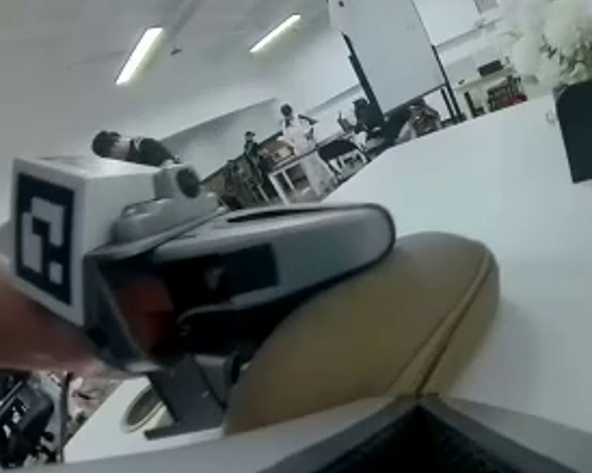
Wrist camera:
Between the spot at pixel [383, 115] and the spot at [368, 318], how far is it?
about 1512 mm

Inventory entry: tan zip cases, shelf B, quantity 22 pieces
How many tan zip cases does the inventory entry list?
22 pieces

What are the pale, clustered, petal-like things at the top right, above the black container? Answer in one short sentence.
They are white flowers.

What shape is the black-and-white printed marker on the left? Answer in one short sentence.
The marker is square.

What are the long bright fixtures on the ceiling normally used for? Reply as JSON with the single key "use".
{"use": "lighting the room"}

Estimate depth: the spot at pixel [273, 230].
about 141 mm

